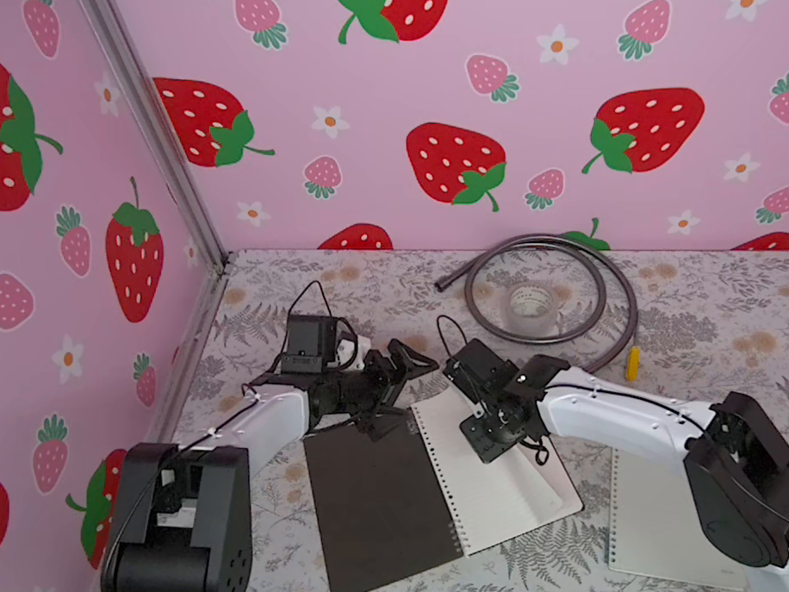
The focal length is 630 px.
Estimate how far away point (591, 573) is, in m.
0.859
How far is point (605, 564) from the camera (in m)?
0.859
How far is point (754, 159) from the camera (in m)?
1.116
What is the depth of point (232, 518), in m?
0.479
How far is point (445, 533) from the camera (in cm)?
89.0
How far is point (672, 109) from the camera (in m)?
1.044
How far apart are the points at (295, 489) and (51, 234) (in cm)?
47.4
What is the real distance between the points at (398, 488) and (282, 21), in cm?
71.0
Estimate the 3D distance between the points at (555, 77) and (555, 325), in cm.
41.8
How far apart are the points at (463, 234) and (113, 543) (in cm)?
86.8
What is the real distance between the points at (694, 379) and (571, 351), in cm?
21.1
